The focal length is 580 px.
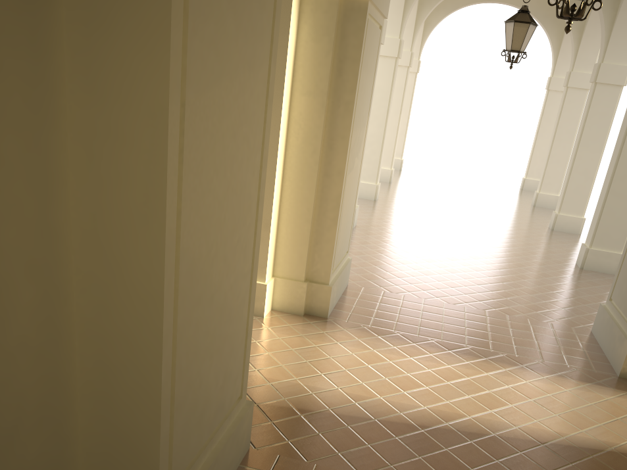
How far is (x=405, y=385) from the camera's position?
569 centimetres

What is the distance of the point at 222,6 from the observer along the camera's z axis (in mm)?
2754

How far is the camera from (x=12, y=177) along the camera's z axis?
7.24ft

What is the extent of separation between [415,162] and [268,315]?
20.9 m

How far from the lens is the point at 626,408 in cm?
578

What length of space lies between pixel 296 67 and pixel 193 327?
171 inches

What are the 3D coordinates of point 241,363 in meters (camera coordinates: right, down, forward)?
(-0.50, 0.89, 3.92)

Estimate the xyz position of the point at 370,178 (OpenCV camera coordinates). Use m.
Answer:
(1.52, -1.49, 15.87)

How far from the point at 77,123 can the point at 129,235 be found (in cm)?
50

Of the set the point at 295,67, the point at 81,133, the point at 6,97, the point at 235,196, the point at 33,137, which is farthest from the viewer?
the point at 295,67

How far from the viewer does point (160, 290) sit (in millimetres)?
2566

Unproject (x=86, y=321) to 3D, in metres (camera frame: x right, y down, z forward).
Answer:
(-1.07, 0.40, 2.69)

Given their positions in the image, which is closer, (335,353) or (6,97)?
(6,97)

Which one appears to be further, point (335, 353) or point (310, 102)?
point (310, 102)

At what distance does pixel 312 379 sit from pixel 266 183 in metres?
2.33

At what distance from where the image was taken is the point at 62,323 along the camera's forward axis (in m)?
2.62

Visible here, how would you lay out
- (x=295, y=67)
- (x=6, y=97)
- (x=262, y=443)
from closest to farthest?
(x=6, y=97) → (x=262, y=443) → (x=295, y=67)

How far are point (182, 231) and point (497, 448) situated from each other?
354 cm

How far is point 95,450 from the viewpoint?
2858 mm

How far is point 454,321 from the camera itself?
7643 mm

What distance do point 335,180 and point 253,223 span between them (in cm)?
329

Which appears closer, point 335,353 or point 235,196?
point 235,196

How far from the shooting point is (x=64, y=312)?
2.62 metres
